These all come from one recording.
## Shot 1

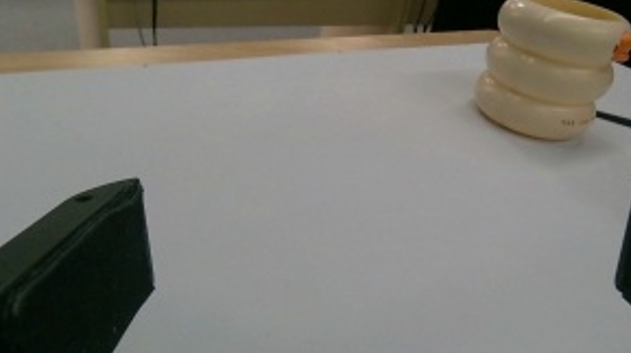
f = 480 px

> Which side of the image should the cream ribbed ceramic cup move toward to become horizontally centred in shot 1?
left
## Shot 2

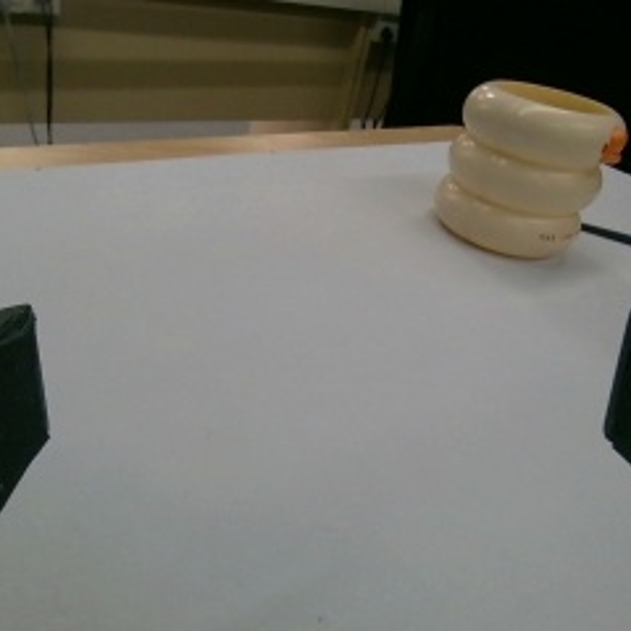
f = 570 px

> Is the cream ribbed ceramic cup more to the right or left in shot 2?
right
